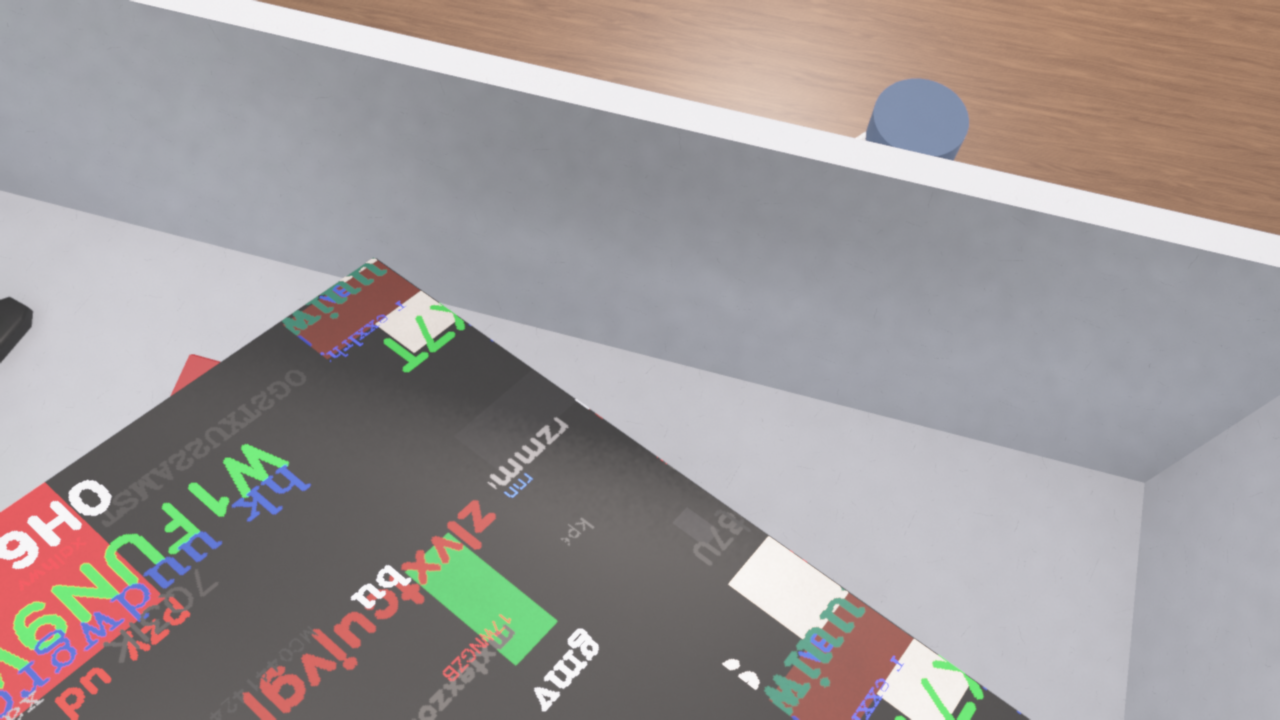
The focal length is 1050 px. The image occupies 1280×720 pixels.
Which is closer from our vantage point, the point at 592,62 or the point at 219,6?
the point at 219,6

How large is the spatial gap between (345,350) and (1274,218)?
1554 mm

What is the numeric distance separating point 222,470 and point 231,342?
0.184 metres

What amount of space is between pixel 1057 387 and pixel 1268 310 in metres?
0.086

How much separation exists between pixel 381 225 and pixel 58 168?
0.152 metres

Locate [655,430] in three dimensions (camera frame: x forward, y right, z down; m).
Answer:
(0.440, 0.007, 0.030)

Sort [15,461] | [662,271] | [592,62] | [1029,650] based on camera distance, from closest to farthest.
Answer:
[662,271], [1029,650], [15,461], [592,62]

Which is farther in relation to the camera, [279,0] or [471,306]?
[279,0]

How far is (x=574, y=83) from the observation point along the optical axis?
0.306 meters

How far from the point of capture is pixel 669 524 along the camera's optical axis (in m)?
0.288

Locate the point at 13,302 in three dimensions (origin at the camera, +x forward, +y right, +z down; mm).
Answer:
(454, -271, -25)

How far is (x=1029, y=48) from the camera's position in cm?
161.3

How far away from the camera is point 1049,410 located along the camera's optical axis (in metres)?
0.397

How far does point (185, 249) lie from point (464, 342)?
0.218 meters

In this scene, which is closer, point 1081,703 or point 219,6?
point 219,6

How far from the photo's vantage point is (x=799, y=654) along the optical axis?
0.267m

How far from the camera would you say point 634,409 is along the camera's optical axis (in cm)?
44.4

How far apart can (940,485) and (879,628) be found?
0.559 feet

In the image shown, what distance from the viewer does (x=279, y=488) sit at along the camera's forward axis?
11.21 inches

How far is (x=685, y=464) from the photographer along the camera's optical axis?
43.5cm

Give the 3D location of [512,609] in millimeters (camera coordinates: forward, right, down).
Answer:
(268, -33, 64)

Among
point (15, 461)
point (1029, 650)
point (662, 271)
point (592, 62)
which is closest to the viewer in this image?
point (662, 271)

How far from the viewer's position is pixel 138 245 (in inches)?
18.67
